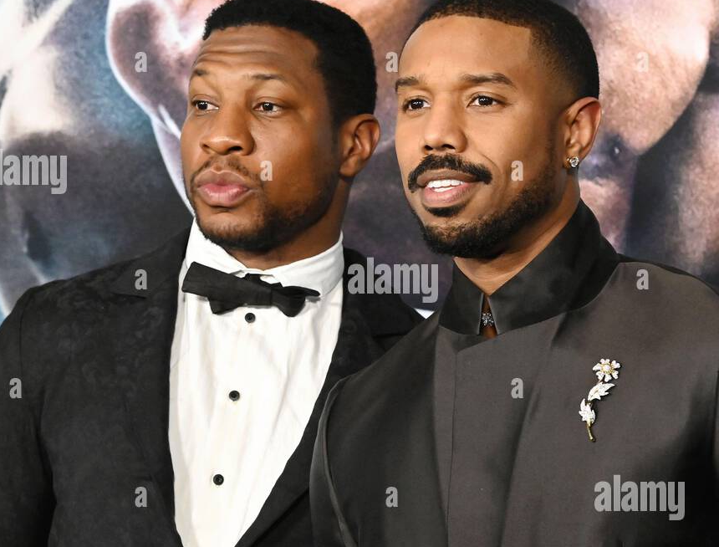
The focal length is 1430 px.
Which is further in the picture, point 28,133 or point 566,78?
point 28,133

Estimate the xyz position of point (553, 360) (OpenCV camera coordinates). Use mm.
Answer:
(318, 143, 2334)

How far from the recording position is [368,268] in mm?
3065

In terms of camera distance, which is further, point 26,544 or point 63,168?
point 63,168

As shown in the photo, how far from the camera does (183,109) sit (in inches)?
154

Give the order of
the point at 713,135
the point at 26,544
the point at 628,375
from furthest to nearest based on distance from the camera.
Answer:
the point at 713,135
the point at 26,544
the point at 628,375

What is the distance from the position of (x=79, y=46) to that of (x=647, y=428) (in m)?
2.27

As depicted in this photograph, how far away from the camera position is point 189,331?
2.80 meters

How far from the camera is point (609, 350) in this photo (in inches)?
90.4

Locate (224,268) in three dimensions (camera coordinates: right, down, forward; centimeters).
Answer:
(-26, -1, 280)

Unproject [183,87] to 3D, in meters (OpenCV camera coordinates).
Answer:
(-0.48, -0.50, 3.92)

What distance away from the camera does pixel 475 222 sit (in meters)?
2.37

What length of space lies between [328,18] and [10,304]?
4.71ft

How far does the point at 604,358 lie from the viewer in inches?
90.2

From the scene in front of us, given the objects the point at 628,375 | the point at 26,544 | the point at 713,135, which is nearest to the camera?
the point at 628,375

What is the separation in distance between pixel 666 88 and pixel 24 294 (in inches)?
72.5

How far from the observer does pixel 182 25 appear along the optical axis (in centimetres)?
390

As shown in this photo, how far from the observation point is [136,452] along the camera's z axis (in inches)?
102

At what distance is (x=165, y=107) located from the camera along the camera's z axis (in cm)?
392

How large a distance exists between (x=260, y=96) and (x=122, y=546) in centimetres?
88

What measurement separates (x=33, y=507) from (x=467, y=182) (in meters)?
1.02

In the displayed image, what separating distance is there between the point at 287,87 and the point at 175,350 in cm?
55

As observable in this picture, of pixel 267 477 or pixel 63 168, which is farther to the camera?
pixel 63 168
